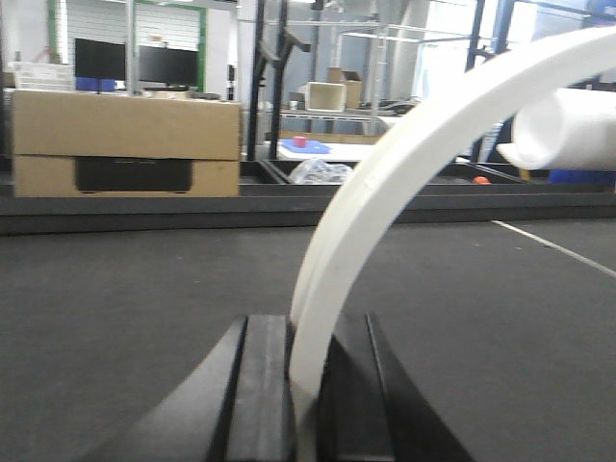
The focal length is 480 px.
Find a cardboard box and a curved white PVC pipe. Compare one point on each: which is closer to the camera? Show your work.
Cardboard box: at (63, 130), depth ≈ 96.8 cm
Curved white PVC pipe: at (444, 124), depth ≈ 9.0 cm
Comparison: 9.0 < 96.8
Closer to the camera: curved white PVC pipe
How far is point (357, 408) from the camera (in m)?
0.081
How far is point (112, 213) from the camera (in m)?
1.010
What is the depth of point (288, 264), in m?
0.935
